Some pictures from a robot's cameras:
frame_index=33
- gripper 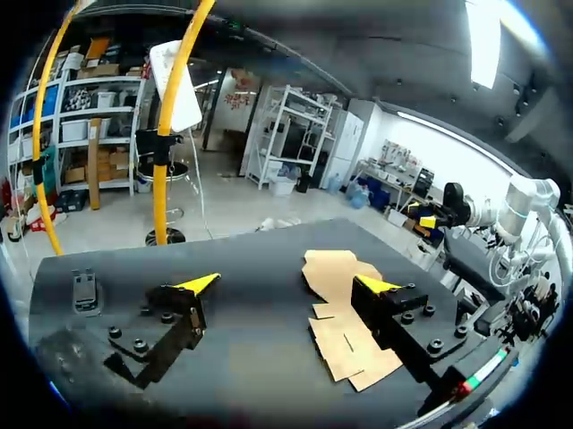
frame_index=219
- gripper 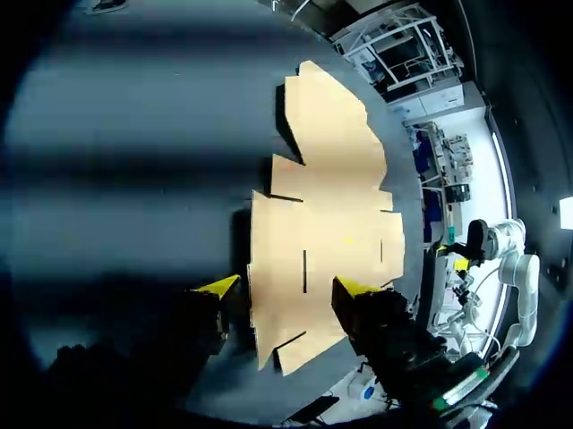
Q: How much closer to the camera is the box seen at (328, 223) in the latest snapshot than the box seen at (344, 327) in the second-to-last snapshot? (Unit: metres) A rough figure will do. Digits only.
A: 0.1
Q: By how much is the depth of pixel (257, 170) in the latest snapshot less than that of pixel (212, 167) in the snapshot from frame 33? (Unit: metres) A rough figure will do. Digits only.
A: 3.4
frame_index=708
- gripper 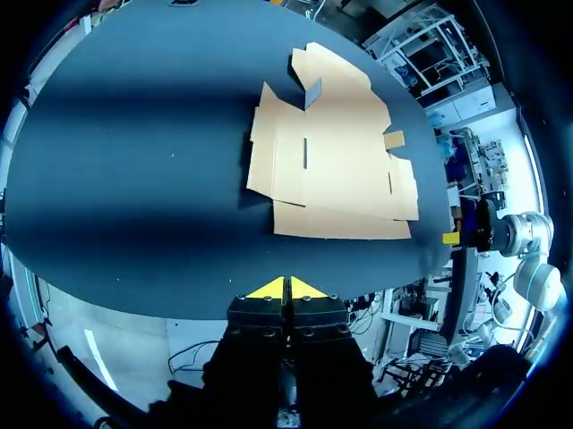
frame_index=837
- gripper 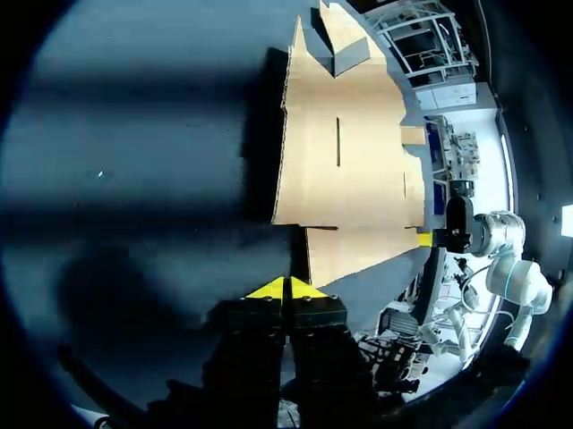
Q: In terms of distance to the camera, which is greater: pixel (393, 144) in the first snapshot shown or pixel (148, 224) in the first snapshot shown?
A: pixel (393, 144) in the first snapshot shown
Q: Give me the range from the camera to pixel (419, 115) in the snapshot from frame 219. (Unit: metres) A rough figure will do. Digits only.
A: 3.1
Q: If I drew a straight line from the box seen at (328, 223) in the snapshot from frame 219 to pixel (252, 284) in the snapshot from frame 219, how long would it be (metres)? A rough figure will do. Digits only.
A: 0.1
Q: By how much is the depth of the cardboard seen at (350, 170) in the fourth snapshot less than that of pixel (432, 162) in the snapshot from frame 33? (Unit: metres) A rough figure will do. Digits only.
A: 3.4
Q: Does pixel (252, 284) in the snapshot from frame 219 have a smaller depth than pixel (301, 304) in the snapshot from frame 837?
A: No
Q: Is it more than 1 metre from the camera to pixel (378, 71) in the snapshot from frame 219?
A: Yes
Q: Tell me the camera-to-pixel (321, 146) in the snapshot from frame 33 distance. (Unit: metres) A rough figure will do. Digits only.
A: 4.0
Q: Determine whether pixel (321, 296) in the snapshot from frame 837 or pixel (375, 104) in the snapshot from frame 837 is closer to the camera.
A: pixel (321, 296) in the snapshot from frame 837
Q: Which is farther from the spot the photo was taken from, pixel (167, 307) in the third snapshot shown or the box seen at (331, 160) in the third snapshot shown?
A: box seen at (331, 160) in the third snapshot shown
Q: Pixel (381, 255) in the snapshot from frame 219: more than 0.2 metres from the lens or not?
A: Yes
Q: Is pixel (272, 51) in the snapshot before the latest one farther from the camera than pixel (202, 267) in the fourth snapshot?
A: Yes
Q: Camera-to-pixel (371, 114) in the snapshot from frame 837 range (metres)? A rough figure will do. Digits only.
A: 0.2
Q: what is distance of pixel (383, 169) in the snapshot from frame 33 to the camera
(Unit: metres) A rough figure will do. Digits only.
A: 4.4
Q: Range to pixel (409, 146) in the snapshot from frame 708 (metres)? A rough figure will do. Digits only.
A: 0.4
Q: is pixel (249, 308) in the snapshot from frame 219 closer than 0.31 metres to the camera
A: Yes
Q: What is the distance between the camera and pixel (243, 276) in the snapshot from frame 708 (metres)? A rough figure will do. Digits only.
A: 0.2
